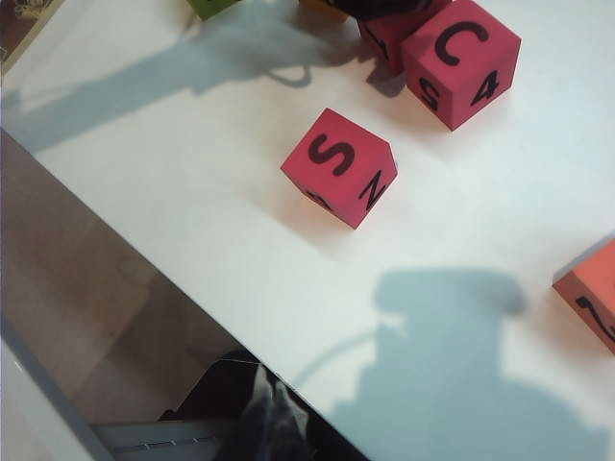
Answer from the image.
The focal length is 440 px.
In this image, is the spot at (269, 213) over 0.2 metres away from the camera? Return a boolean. True
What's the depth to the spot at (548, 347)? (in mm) I'd estimate 255 millimetres.
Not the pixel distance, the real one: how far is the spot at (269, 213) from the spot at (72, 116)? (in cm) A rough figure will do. Just about 24 centimetres.
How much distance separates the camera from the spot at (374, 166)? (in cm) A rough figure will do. The spot at (374, 166) sits about 27 centimetres away.
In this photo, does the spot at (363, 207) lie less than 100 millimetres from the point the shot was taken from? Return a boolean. False
